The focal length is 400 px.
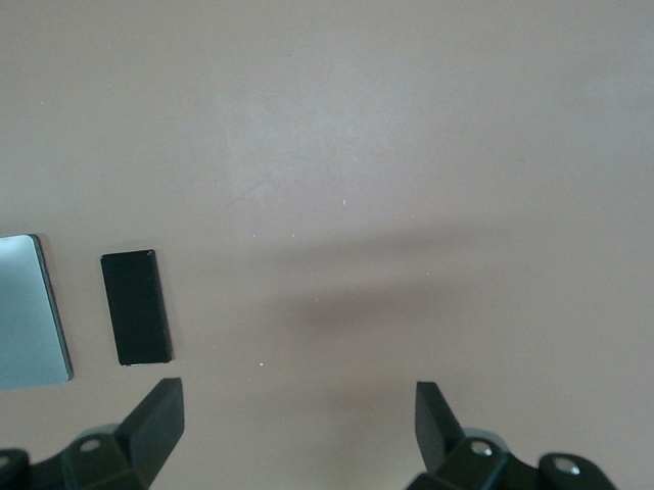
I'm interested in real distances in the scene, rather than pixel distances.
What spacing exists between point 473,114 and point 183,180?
37.6cm

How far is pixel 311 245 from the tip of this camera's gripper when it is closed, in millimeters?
361

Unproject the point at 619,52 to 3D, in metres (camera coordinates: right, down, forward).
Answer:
(0.351, -0.235, 0.474)

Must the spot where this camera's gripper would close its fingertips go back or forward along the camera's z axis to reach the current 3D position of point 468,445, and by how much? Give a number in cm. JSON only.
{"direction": "back", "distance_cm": 5.7}

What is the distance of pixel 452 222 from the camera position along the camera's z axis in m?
0.512

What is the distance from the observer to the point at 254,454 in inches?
22.46

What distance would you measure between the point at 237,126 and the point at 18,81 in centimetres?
27.8

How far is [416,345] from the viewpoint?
0.540 m

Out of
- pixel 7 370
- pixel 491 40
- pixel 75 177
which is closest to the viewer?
pixel 491 40

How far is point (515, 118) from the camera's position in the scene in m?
0.490

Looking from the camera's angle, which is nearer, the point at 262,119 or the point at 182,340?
the point at 262,119

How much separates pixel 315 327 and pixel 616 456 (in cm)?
47.2

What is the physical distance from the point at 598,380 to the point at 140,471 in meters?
0.617

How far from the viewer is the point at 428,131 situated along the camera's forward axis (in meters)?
0.494

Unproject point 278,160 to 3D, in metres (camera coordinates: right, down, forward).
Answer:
(-0.065, -0.109, 0.502)

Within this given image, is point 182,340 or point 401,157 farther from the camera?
point 182,340

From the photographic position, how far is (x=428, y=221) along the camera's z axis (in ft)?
1.681

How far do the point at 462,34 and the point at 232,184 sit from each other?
13.29 inches

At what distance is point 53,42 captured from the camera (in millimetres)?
482

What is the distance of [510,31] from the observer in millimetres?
473

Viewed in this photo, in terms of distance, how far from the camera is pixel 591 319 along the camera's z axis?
0.530 m

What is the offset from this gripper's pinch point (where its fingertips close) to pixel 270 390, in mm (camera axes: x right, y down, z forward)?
(-72, 142, 390)

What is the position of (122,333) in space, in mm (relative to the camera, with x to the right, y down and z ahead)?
(-282, 118, 535)

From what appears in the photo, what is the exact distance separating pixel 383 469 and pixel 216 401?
0.858 ft

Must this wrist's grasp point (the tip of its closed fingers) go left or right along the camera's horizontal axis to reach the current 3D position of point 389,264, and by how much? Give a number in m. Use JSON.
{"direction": "right", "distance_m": 0.090}

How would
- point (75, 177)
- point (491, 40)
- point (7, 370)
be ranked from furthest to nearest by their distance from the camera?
point (7, 370), point (75, 177), point (491, 40)
